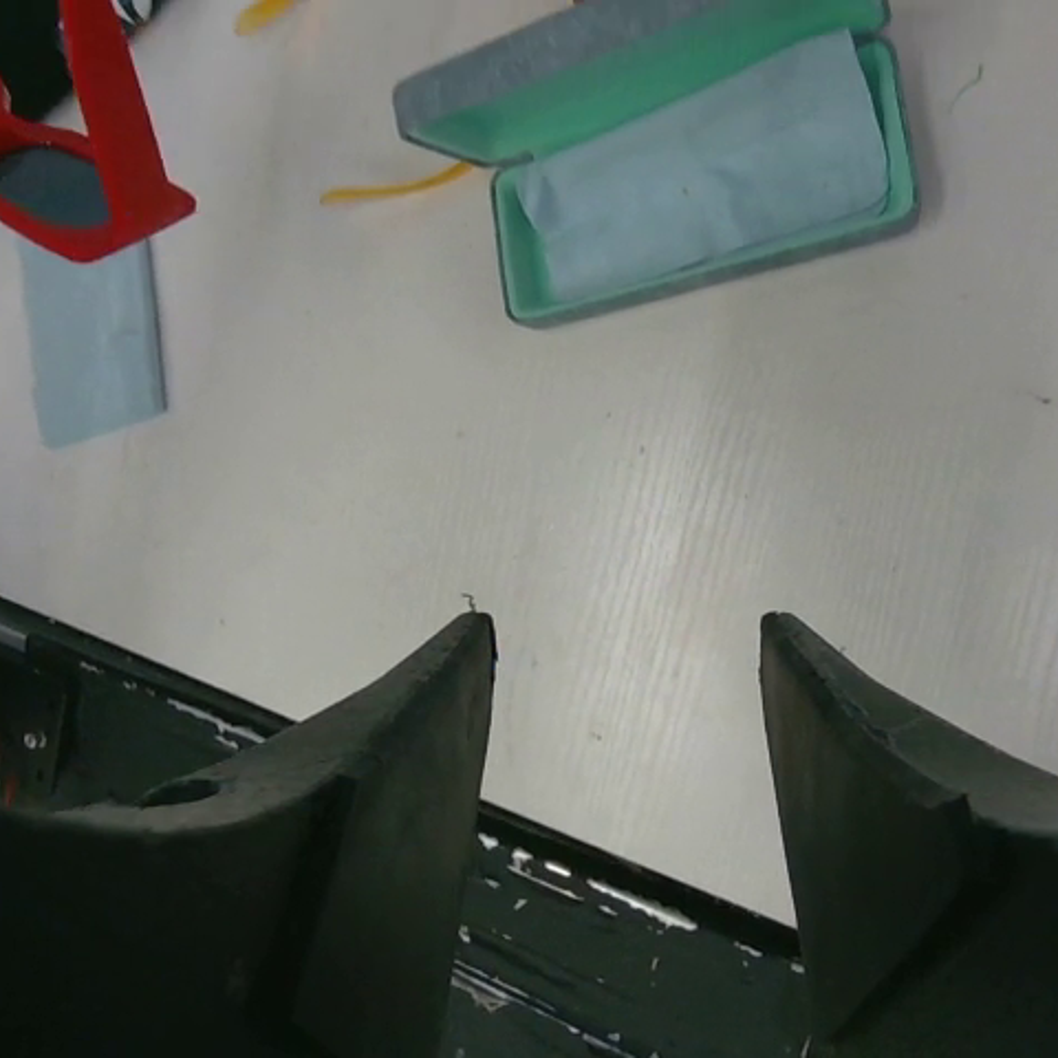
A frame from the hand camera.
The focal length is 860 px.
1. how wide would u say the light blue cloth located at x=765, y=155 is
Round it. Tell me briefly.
0.06 meters, roughly.
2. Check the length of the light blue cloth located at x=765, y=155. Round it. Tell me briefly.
Around 0.14 meters, longest side.
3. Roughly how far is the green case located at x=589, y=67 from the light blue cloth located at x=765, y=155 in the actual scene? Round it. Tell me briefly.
~0.08 meters
